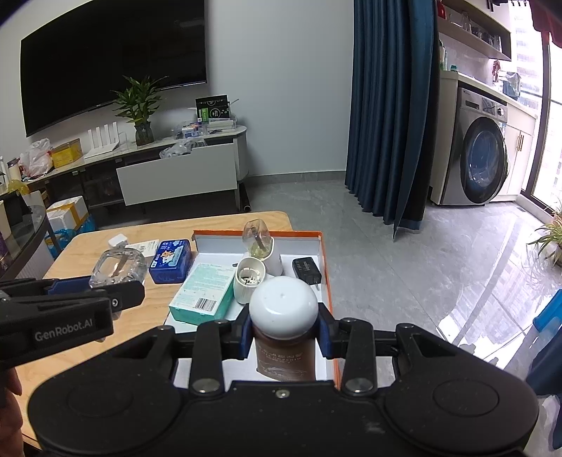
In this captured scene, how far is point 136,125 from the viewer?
1.170 meters

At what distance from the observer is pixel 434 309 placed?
0.848m

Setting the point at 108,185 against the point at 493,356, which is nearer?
the point at 493,356

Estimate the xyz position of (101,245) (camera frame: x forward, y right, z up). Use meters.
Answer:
(0.516, -0.431, 0.003)

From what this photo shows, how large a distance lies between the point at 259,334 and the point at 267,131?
1659 millimetres

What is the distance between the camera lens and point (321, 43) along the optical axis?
1252mm

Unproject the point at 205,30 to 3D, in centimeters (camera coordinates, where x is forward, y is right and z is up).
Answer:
(110.3, -45.5, 127.8)

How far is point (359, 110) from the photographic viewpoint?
1344 millimetres

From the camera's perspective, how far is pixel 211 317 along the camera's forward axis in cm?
31.8

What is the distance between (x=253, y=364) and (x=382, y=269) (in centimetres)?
88.6

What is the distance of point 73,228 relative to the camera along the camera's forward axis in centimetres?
105.0

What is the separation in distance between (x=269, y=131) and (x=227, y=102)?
0.354 m

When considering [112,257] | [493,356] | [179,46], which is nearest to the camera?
[112,257]

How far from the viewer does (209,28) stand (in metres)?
1.100

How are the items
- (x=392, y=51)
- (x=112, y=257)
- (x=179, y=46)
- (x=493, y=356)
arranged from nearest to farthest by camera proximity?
(x=112, y=257) < (x=493, y=356) < (x=392, y=51) < (x=179, y=46)

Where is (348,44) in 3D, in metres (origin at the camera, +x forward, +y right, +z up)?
(1.268, 0.419, 1.289)

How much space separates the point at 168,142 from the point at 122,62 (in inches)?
25.93

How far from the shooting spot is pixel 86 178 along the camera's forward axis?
115.2 centimetres

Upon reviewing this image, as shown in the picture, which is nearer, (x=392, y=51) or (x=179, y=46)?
(x=392, y=51)

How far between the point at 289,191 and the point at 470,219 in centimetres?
126.0

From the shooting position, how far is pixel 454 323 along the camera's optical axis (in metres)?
0.787

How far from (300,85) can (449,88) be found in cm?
94.4

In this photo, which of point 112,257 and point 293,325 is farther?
point 112,257
